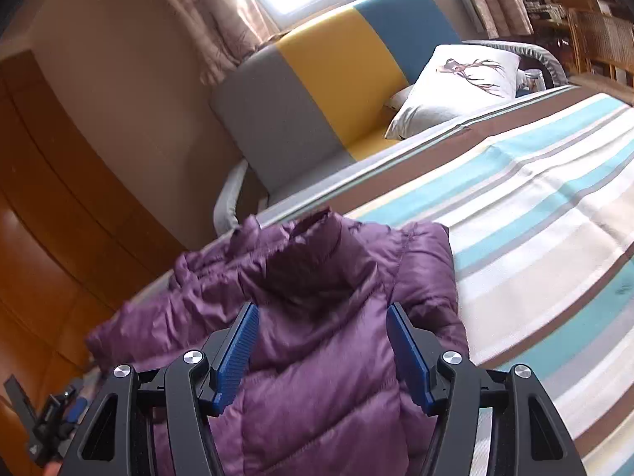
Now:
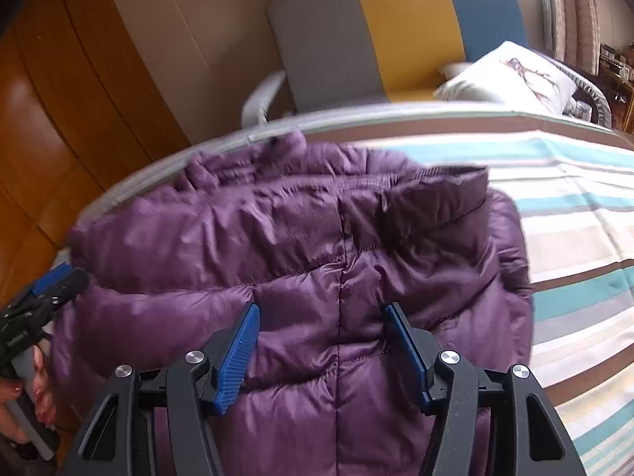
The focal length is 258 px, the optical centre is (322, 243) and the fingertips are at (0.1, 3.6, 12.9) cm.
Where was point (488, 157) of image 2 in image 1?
[441, 200]
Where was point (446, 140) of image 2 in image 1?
[391, 198]
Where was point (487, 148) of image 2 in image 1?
[436, 189]
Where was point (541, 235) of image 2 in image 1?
[517, 275]
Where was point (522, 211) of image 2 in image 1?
[488, 254]
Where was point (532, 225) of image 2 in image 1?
[505, 268]
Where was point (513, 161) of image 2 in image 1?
[469, 192]
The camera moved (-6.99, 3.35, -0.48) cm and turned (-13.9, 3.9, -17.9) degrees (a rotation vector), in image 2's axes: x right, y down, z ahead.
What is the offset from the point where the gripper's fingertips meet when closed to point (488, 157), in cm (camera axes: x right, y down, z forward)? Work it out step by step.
Same point in image 1: (441, 200)
Lens distortion: too large to triangulate
Depth ≈ 23.1 cm
Right of the camera ≈ 18.5 cm
Down from the camera ≈ -9.5 cm
From the fingertips = (right, down, depth) - fingertips = (18.5, -9.5, 23.1) - (0.1, 3.6, 12.9) = (18.4, -13.1, 10.2) cm
Would closing now pinch that exact spot? no
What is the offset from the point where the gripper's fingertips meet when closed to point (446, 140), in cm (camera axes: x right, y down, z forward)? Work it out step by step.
Same point in image 1: (391, 198)
Lens distortion: too large to triangulate
Depth ≈ 26.6 cm
Right of the camera ≈ 14.9 cm
Down from the camera ≈ -12.3 cm
From the fingertips = (right, down, depth) - fingertips = (14.9, -12.3, 26.6) - (0.1, 3.6, 12.9) = (14.8, -15.9, 13.7) cm
Would closing now pinch that exact spot? no
